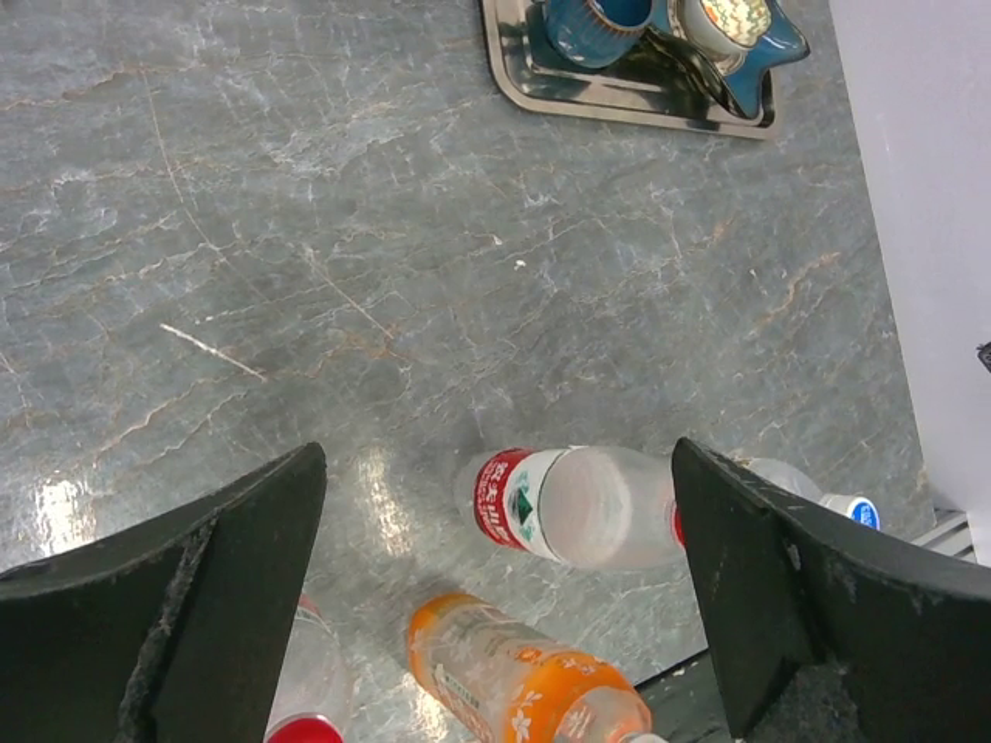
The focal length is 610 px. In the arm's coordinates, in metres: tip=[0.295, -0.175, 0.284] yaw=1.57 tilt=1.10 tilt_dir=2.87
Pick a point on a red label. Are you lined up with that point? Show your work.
Red label: at (493, 475)
Going straight down, the gripper lands at: (308, 461)
Offset right in the picture ~ 0.100 m
Offset up in the picture ~ -0.010 m
Picture right, in the arm's axes = (cos(yaw), sin(yaw)) = (cos(1.57), sin(1.57)) = (0.001, 1.000)
Picture up, in the arm's axes = (-sin(yaw), cos(yaw)) = (-1.000, 0.001)
Move = offset right * picture right + offset up * picture up = 0.100 * (0.001, 1.000) + (-0.010) * (-1.000, 0.001) = (0.010, 0.100) m
New position = tip + move = (0.295, -0.175) + (0.010, 0.100) = (0.305, -0.075) m
Length of the move = sqrt(0.010**2 + 0.100**2) = 0.100 m
Lined up (within 0.02 m)? 0.100 >= 0.02, so no
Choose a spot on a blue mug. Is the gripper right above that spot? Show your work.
Blue mug: at (590, 31)
Going straight down, the gripper lands at: (308, 461)
Offset right in the picture ~ 0.192 m
Offset up in the picture ~ 0.335 m
Picture right, in the arm's axes = (cos(yaw), sin(yaw)) = (cos(1.57), sin(1.57)) = (0.001, 1.000)
Picture up, in the arm's axes = (-sin(yaw), cos(yaw)) = (-1.000, 0.001)
Move = offset right * picture right + offset up * picture up = 0.192 * (0.001, 1.000) + 0.335 * (-1.000, 0.001) = (-0.335, 0.192) m
New position = tip + move = (0.295, -0.175) + (-0.335, 0.192) = (-0.040, 0.017) m
Length of the move = sqrt((-0.335)**2 + 0.192**2) = 0.386 m
Lined up (within 0.02 m)? 0.386 >= 0.02, so no
